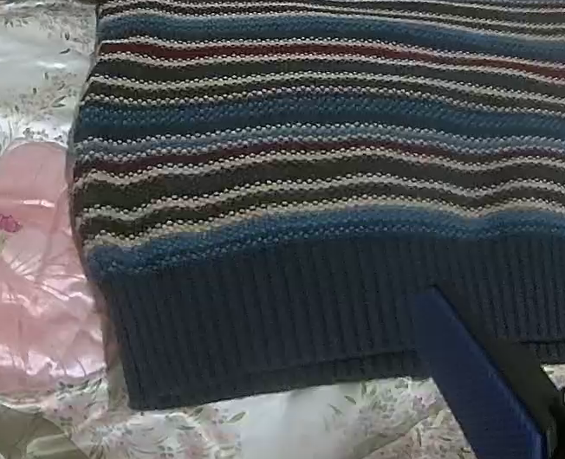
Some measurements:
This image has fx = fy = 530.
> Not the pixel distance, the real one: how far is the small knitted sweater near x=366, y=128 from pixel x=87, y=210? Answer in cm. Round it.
About 20cm
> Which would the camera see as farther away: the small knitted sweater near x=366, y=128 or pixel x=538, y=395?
The small knitted sweater near x=366, y=128
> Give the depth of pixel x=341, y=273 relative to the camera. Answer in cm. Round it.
About 33cm
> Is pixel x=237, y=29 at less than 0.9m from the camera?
Yes
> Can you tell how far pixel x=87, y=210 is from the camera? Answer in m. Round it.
About 0.32m
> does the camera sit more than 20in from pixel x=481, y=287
No
